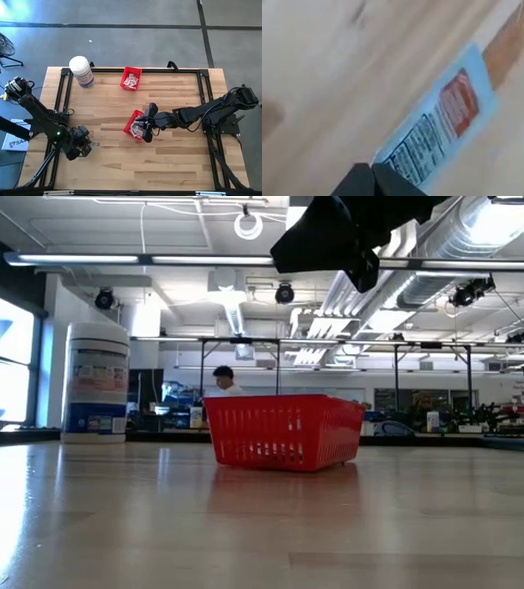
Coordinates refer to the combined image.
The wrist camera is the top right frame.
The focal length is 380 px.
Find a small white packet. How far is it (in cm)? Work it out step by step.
Pixel: (442, 126)
Edges: (420, 100), (469, 139)
Size in pixels = √((469 - 420)² + (139 - 100)²) = 63 px
True size ≈ 2.6 cm
Distance from the camera = focal length × true size / size in pixels = 380 × 2.6 / 63 = 15.7 cm
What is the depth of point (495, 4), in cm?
16.4
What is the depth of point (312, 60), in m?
0.141
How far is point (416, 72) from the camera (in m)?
0.151
